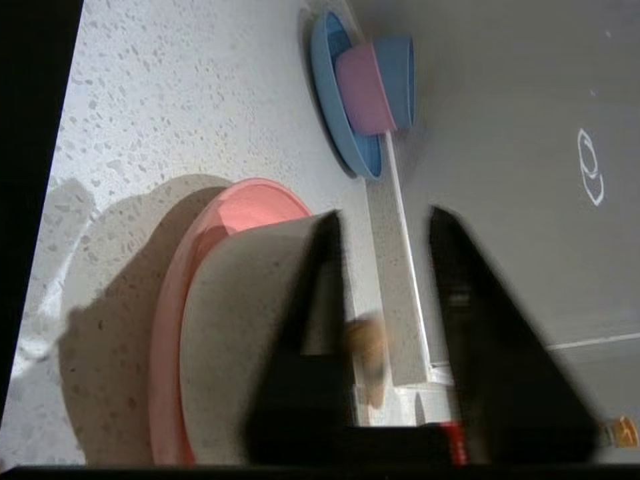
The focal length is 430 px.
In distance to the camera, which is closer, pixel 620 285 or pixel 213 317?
pixel 213 317

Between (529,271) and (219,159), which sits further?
(529,271)

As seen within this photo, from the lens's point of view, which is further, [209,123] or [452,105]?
[452,105]

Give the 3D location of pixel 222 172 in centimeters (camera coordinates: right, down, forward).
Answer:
(-5.2, -3.6, 23.5)

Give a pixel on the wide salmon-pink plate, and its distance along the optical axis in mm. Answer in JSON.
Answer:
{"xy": [236, 206], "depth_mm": 197}

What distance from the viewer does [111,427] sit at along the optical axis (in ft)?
0.443

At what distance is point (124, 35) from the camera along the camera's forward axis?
0.594 feet

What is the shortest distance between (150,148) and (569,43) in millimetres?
573

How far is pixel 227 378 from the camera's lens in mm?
132

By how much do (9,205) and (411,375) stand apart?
1.446ft

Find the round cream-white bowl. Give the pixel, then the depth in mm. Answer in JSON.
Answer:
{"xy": [236, 333], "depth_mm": 135}

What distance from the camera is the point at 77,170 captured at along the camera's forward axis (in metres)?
0.144

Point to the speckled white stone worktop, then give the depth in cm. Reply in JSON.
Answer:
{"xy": [183, 86], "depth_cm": 21.5}

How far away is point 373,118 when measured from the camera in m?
0.498

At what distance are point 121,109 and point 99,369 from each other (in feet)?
0.317

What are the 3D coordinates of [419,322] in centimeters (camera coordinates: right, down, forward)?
(11.6, 9.6, 49.8)

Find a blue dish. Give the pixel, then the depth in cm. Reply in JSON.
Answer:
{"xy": [329, 101], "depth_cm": 42.9}

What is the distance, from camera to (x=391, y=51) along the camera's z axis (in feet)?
1.576

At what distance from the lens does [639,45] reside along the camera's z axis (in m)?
0.506

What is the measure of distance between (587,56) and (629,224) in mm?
229

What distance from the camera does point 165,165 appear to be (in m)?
0.189
